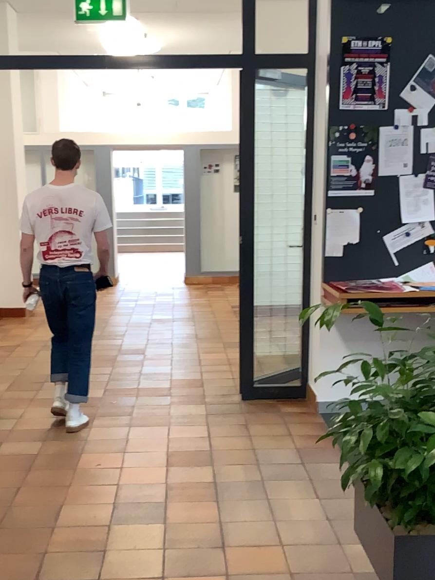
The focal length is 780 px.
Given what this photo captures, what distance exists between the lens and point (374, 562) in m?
2.39

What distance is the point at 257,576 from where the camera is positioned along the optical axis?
297 centimetres

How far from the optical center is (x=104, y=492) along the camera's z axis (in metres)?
3.81

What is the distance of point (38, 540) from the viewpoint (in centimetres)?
330

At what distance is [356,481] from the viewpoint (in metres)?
2.31

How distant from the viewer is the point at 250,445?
4.48 meters

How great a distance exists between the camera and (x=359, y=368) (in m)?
2.64

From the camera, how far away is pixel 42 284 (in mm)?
4827

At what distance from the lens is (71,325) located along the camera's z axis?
481cm
